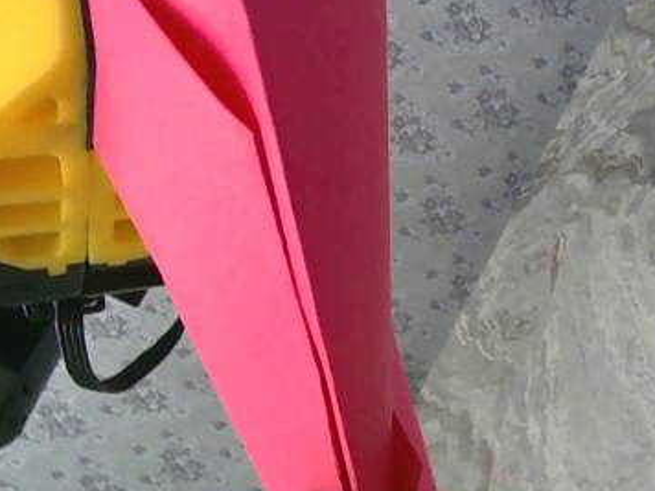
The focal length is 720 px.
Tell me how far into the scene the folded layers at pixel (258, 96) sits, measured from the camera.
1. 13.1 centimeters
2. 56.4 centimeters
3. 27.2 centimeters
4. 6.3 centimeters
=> 4
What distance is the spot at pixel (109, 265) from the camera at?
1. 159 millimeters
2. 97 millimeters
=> 1
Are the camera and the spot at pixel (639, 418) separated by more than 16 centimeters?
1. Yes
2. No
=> 1
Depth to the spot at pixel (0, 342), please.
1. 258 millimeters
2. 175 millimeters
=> 1
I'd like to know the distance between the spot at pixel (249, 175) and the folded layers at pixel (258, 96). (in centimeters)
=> 0.9 centimeters
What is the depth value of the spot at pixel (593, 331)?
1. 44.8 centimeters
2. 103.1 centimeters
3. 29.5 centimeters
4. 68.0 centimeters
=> 1
